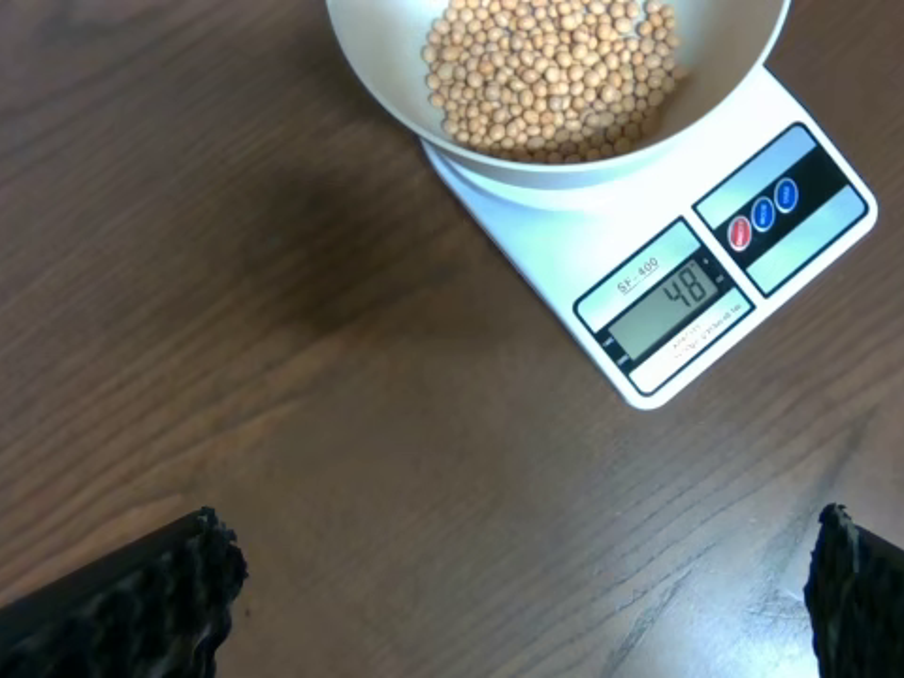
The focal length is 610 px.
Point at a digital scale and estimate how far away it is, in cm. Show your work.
Location: (663, 255)
Opposite edges: (531, 284), (774, 81)
Span in the image = √((774 − 531)² + (284 − 81)²) = 317 px
Actual span ≈ 15.3 cm
Distance from the camera = focal length × actual span ÷ span in the image = 610 × 15.3 ÷ 317 = 29.4 cm
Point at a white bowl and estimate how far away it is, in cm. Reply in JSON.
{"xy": [739, 29], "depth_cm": 23.6}
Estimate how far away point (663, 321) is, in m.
0.285
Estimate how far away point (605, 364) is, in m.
0.283
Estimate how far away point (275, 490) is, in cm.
29.7
